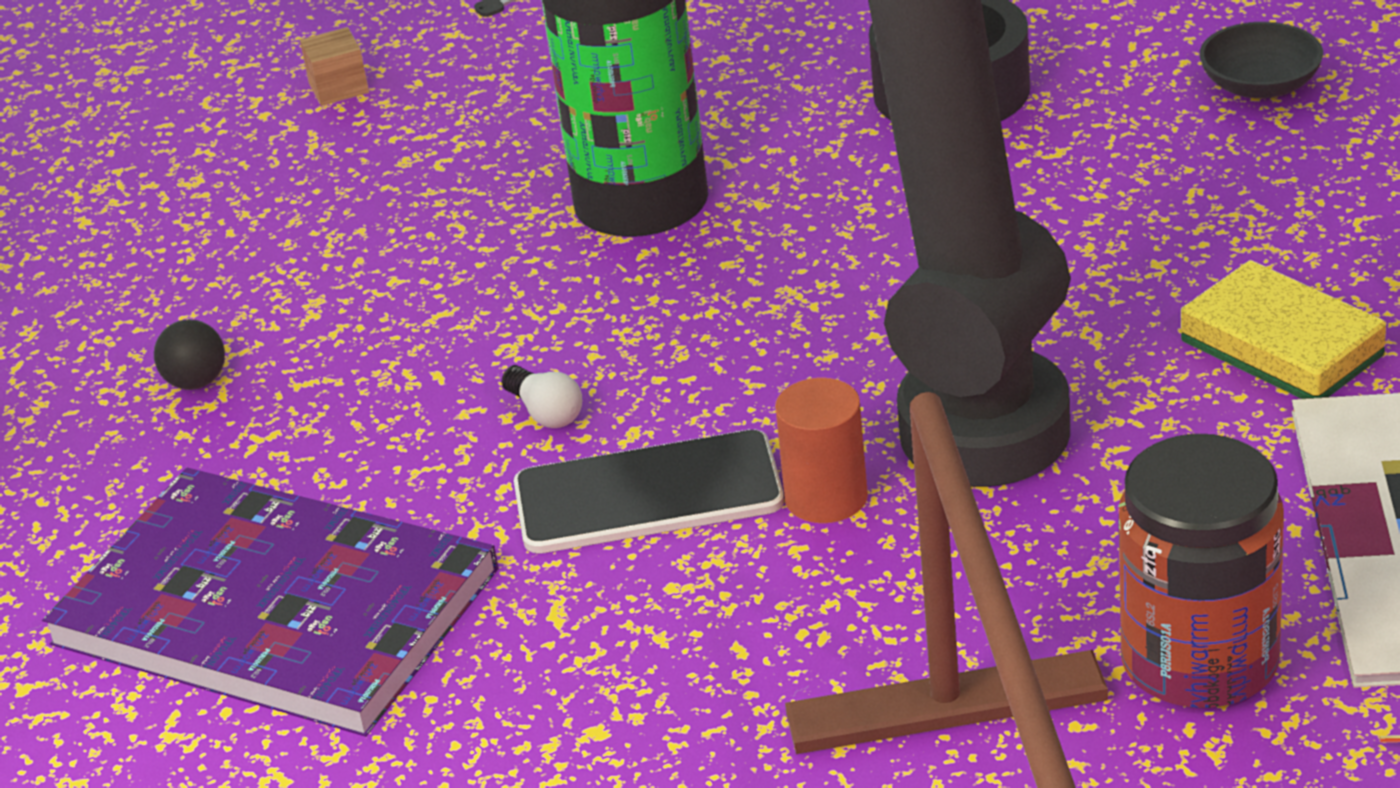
Please report the distance between the lens and the block located at (x=334, y=66). (in centimeters) Answer in a sentence. In camera coordinates, the block located at (x=334, y=66) has a depth of 199 centimetres.
Is it the bulb located at (x=545, y=395) or the key located at (x=491, y=7) that's closer to the camera? Answer in a sentence. Of the bulb located at (x=545, y=395) and the key located at (x=491, y=7), the shallower in depth is the bulb.
depth from camera for the point at (x=1339, y=329)
(in centimeters) Answer in a sentence. Along the camera's viewing axis, the point at (x=1339, y=329) is 164 centimetres out.
Between the point at (x=1085, y=203) and the point at (x=1220, y=573), which is further from where the shot was taken? Answer in a sentence. As for the point at (x=1220, y=573) and the point at (x=1085, y=203), the farther away is the point at (x=1085, y=203).
Can you tell how far the sponge located at (x=1283, y=332) is from the camera, in centimeters? Answer in a sentence. Along the camera's viewing axis, the sponge located at (x=1283, y=332) is 164 centimetres out.
